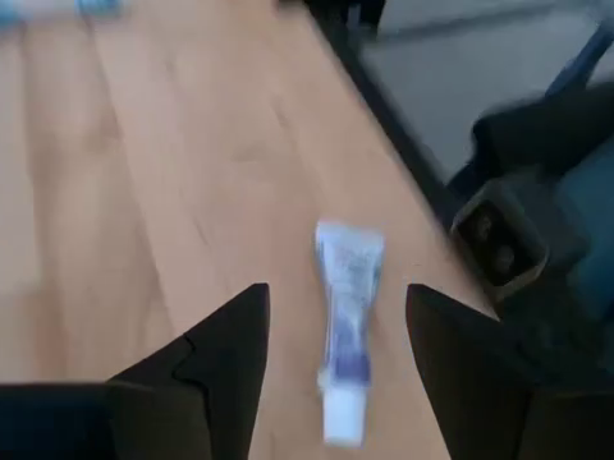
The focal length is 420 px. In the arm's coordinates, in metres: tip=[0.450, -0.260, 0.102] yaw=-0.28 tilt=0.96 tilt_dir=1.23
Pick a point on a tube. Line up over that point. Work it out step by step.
Tube: at (347, 326)
Where the gripper would land: (308, 392)
Gap right in the image: about 0.015 m
Gap up in the image: about 0.022 m
Image right, in the arm's axes = (cos(yaw), sin(yaw)) = (cos(-0.28), sin(-0.28)) = (0.961, -0.276)
Image up, in the arm's axes = (-sin(yaw), cos(yaw)) = (0.276, 0.961)
Move = gap right * image right + gap up * image up = 0.015 * (0.961, -0.276) + 0.022 * (0.276, 0.961) = (0.020, 0.017) m
New position = tip + move = (0.450, -0.260) + (0.020, 0.017) = (0.470, -0.243) m
Distance to move = sqrt(0.020^2 + 0.017^2) = 0.026 m
Lined up before moving (within 0.02 m)? 0.026 >= 0.02, so no
